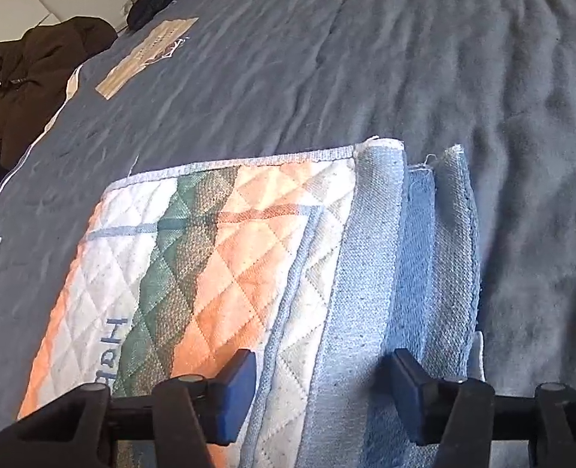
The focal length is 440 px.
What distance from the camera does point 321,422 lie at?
140mm

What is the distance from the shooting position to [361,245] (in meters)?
0.172

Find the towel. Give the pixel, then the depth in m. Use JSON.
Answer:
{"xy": [220, 270], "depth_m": 0.196}

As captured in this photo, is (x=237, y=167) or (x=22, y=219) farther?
(x=22, y=219)

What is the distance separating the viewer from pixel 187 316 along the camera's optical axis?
192mm

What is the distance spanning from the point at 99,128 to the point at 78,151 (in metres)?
0.039

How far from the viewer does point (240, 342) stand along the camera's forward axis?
0.560 feet

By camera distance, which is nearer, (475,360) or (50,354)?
(475,360)

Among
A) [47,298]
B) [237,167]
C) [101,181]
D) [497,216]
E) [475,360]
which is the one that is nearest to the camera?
[475,360]

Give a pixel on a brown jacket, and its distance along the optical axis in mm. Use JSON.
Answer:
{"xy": [34, 72], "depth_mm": 957}

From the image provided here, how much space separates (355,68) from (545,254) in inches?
7.52

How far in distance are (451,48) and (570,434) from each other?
0.791 ft

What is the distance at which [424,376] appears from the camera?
10.2 centimetres

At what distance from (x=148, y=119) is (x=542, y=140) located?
36.7 centimetres

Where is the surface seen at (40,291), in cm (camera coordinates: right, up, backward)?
(-21.7, -4.7, -34.4)

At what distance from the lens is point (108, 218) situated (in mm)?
252

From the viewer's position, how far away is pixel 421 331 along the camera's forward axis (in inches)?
5.75

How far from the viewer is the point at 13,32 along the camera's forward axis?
1.836 m

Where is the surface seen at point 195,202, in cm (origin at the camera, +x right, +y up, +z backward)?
(-4.8, 1.6, -22.6)
